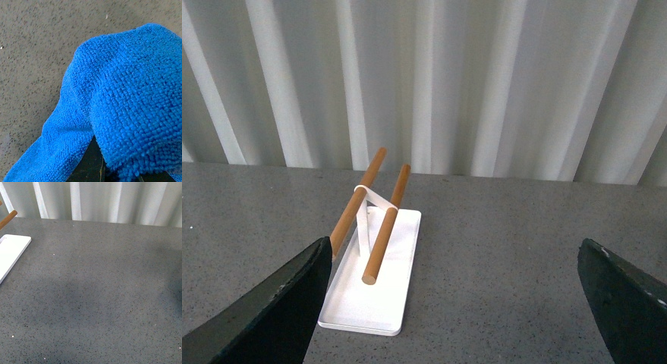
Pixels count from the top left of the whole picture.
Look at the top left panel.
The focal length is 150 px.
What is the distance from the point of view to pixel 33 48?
229 millimetres

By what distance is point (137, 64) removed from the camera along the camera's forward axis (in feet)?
0.225

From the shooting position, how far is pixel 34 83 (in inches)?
8.76

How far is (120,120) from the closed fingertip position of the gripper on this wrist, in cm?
4.1

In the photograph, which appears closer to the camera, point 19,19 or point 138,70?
point 138,70

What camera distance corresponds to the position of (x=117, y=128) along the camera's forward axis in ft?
0.197

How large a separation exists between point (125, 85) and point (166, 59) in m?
0.024

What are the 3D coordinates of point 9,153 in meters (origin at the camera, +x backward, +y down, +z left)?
(-0.207, 0.085, 0.112)

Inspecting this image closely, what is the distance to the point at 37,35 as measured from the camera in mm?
232

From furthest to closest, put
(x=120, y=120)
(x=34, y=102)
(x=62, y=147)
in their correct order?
(x=34, y=102) > (x=62, y=147) > (x=120, y=120)

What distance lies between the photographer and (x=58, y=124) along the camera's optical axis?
0.124 meters

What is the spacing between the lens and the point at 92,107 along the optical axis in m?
0.070

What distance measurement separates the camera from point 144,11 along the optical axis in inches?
10.38

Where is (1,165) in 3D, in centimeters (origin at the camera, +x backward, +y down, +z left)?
(-20.4, 10.0, 12.0)

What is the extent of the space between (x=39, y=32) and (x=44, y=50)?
0.031 meters

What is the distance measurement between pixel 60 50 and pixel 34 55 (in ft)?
0.129

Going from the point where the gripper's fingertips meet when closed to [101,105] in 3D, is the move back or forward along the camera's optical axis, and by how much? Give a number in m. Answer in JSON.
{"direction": "back", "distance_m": 0.034}

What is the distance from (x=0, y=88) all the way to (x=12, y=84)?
1.7 cm

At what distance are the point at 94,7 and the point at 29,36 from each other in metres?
0.116

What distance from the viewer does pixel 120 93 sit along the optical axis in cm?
6.3

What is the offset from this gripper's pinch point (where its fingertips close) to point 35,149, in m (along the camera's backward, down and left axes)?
(-0.056, 0.037, 0.068)

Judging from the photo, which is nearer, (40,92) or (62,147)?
(62,147)

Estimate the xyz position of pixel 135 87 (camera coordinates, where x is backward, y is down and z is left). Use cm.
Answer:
(-6.3, -0.1, -1.9)

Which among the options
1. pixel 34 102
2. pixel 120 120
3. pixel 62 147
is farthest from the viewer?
pixel 34 102

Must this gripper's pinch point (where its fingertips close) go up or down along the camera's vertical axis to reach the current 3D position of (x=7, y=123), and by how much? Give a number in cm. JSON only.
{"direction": "down", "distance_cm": 2.1}

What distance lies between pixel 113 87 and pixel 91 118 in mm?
18

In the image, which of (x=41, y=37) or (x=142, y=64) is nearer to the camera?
(x=142, y=64)
